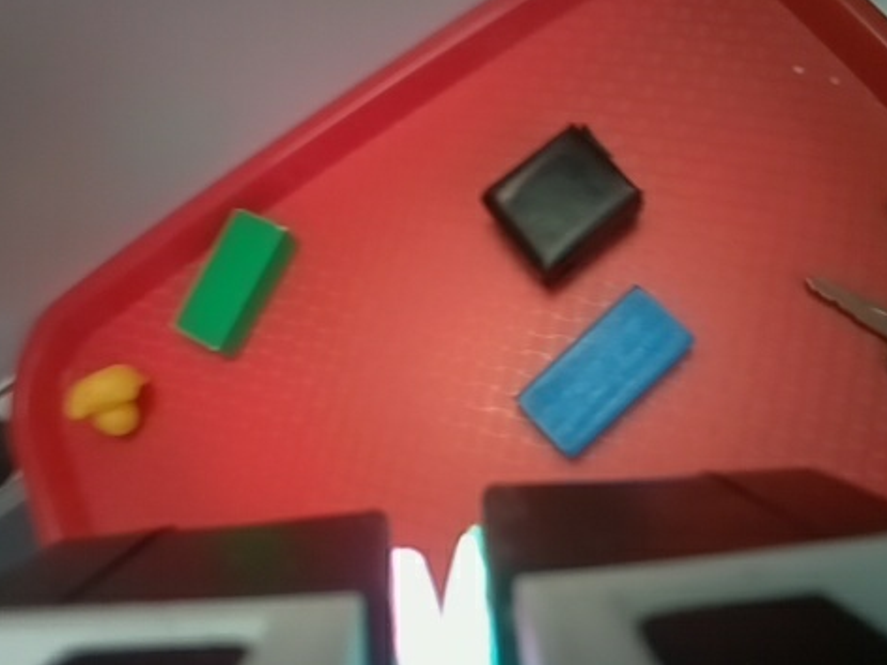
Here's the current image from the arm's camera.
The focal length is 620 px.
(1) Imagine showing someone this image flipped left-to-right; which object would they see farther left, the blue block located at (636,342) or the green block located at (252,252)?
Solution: the blue block
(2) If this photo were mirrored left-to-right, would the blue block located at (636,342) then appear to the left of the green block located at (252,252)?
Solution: yes
